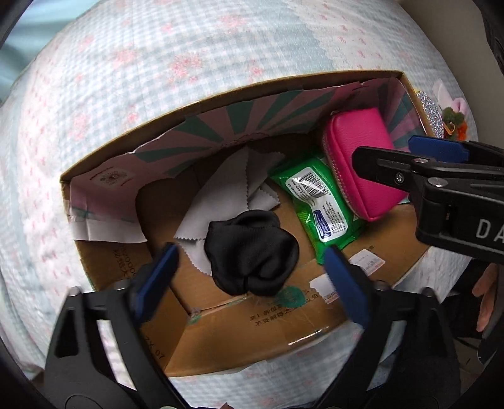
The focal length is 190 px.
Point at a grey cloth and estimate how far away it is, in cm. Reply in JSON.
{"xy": [220, 188], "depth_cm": 17.7}
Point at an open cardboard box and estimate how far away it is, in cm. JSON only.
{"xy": [238, 317], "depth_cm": 14.8}
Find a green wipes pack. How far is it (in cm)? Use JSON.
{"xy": [317, 201], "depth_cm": 17.1}
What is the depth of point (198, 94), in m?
0.196
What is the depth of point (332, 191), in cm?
16.8
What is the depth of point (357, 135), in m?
0.154
